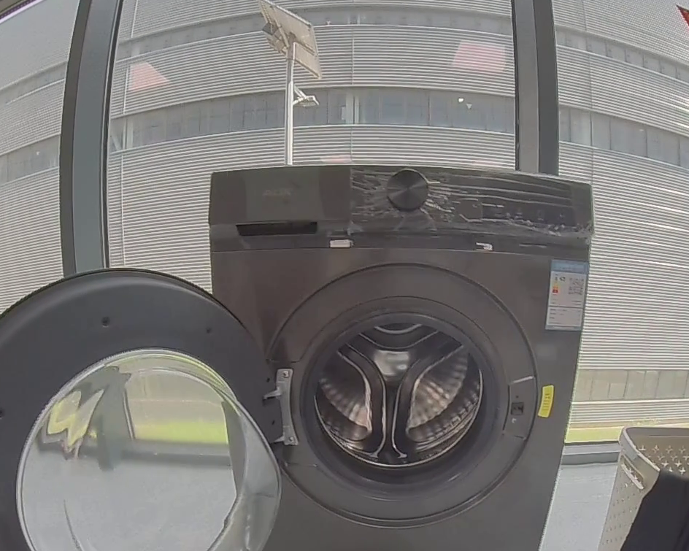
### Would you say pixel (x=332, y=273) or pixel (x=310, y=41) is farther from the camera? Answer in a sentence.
Pixel (x=310, y=41) sits farther back.

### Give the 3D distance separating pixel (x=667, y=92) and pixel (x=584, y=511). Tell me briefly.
Just about 149.7cm.

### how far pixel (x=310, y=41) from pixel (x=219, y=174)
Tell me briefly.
Close to 87.6cm.

